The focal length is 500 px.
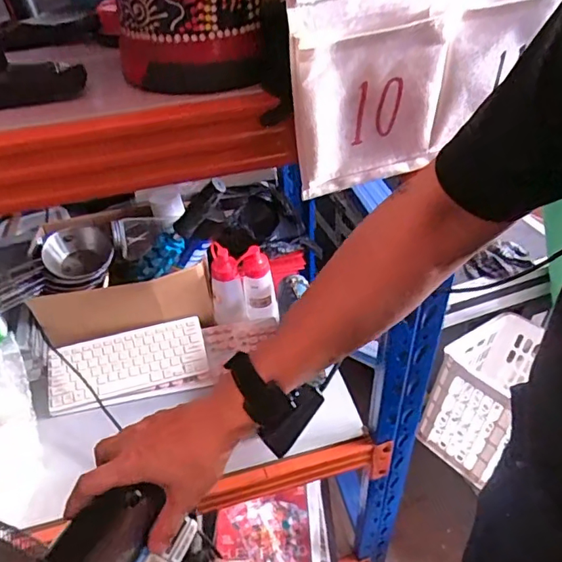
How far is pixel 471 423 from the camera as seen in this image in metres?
1.112

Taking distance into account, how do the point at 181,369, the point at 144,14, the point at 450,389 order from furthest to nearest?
the point at 450,389
the point at 181,369
the point at 144,14

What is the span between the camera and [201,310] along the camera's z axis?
38.23 inches

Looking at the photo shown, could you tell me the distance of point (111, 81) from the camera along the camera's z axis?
1.473ft

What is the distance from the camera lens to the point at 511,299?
1231mm

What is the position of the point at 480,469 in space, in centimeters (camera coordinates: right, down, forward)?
(44.0, 41.5, 110.0)

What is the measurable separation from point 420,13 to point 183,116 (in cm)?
19.1

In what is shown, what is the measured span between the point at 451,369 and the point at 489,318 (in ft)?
0.706

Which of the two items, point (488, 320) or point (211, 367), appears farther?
point (488, 320)

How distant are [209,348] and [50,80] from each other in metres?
0.606

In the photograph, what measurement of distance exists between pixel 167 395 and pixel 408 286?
1.967ft

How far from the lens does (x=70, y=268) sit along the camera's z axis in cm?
91.0

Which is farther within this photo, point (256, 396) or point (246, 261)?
point (246, 261)

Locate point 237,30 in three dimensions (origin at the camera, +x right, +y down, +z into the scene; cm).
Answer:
(-3.4, -19.6, 39.0)

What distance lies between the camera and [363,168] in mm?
449

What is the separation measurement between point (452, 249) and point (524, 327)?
1.036 m

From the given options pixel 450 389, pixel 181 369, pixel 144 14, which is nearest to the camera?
pixel 144 14

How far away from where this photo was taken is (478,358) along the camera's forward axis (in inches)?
50.46

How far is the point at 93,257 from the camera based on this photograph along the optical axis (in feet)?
3.095

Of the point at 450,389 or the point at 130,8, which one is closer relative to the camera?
the point at 130,8

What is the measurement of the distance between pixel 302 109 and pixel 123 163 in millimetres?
147

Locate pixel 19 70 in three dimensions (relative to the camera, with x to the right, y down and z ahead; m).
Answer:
(-0.209, -0.168, 0.399)

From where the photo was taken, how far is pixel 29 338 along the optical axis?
0.892 metres
